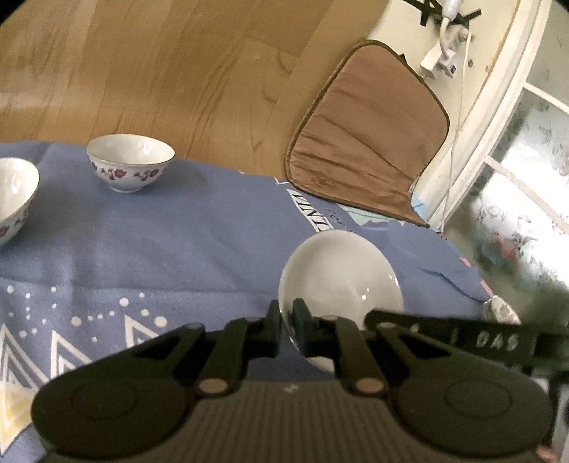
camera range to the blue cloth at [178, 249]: 18 cm
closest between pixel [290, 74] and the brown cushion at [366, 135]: pixel [290, 74]
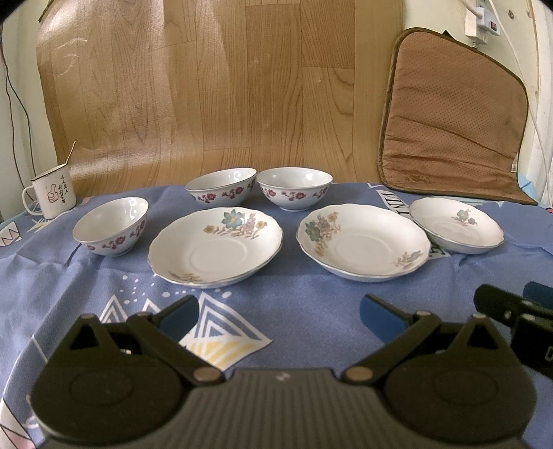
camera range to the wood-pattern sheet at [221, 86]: 36 cm
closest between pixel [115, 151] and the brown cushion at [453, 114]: the brown cushion at [453, 114]
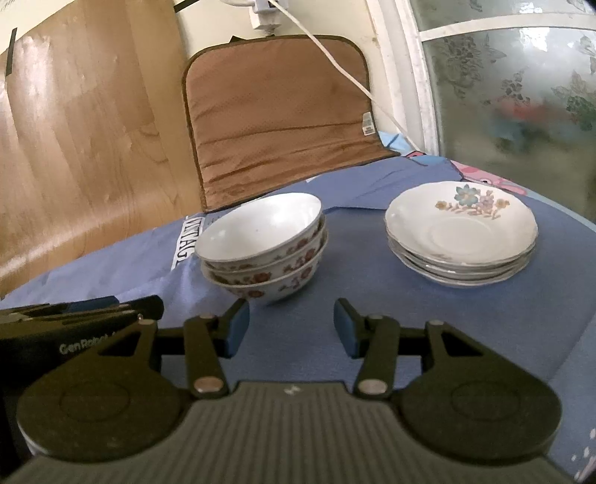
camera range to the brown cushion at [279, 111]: 47 cm
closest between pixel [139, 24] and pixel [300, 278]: pixel [300, 278]
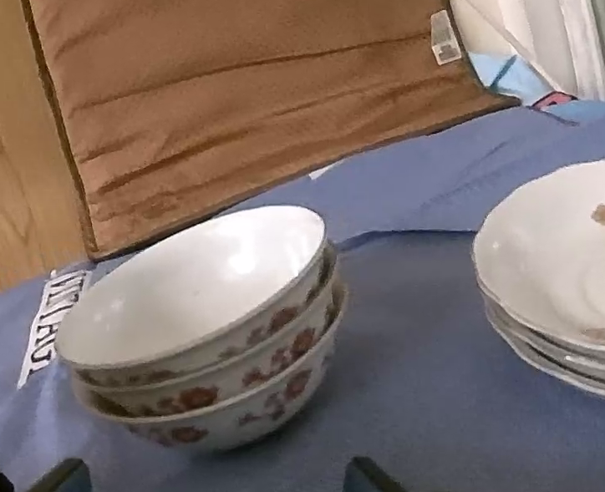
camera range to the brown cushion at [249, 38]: 49 cm
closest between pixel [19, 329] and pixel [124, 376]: pixel [124, 376]
